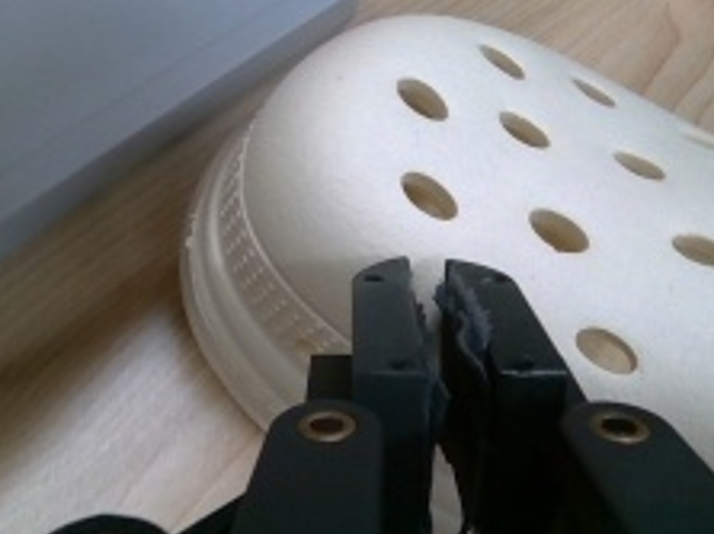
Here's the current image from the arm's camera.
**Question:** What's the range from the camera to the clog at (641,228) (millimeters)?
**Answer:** 102 mm.

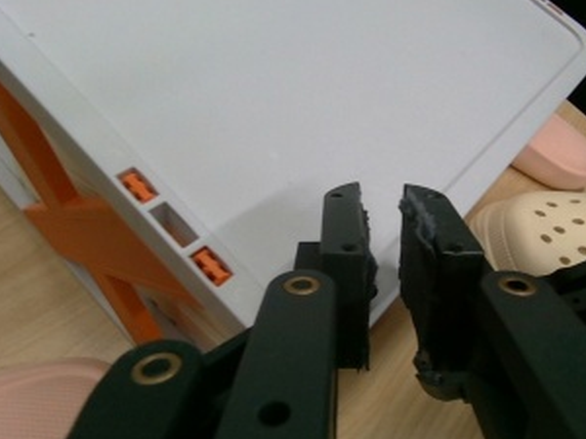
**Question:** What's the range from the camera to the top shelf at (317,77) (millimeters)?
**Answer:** 142 mm.

